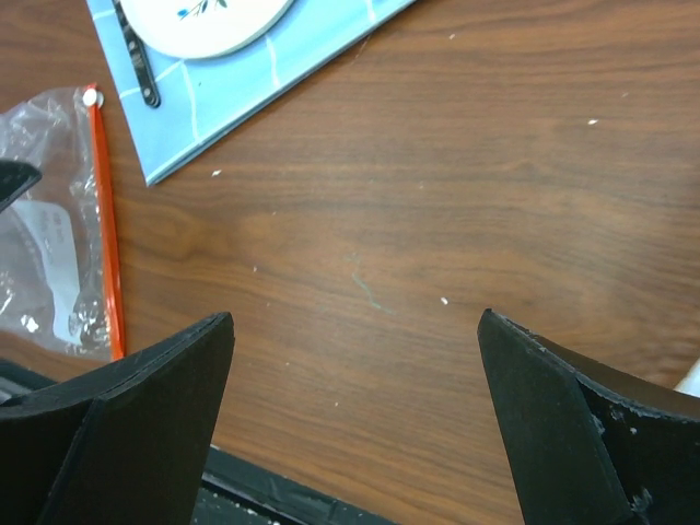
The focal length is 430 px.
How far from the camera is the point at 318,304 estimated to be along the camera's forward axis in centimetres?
32.0

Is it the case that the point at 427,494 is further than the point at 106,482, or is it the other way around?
the point at 427,494

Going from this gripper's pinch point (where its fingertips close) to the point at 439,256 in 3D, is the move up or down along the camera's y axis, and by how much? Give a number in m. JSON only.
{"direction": "up", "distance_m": 0.026}

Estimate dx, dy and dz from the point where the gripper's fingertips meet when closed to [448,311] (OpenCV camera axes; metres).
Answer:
(0.061, 0.010, 0.135)

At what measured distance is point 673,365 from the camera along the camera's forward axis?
0.781ft

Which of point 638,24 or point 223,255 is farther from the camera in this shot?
point 223,255

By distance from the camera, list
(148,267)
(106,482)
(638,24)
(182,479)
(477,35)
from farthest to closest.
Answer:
1. (148,267)
2. (477,35)
3. (638,24)
4. (182,479)
5. (106,482)

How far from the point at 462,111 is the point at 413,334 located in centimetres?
15.1

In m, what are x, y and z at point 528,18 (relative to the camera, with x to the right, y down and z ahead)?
(0.105, -0.156, 0.264)

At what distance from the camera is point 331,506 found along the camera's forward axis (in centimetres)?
31.9

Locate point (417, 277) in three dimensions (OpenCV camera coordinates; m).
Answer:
(0.040, 0.005, 0.292)

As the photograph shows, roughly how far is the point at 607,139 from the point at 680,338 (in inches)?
4.72

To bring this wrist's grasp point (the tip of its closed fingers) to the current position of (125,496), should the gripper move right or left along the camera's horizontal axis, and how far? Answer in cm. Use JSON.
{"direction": "left", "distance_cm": 4.3}

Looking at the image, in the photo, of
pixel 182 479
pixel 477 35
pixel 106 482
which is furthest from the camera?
pixel 477 35

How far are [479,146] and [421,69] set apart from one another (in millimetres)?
67

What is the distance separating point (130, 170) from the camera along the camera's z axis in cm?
39.1

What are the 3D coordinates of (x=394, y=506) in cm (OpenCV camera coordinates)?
(2.5, 16.7, 30.0)

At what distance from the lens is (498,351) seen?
13.1 centimetres

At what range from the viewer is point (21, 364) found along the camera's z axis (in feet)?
1.486

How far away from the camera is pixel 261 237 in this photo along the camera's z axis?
0.338m

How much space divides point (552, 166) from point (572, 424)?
212mm

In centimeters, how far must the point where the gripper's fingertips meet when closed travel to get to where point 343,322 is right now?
16.5

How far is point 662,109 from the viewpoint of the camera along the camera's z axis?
0.238m

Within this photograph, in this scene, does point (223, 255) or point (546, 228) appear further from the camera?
point (223, 255)

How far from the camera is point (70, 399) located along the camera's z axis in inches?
2.90

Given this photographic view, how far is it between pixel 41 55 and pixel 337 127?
0.353m

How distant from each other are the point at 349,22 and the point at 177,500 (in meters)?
0.305
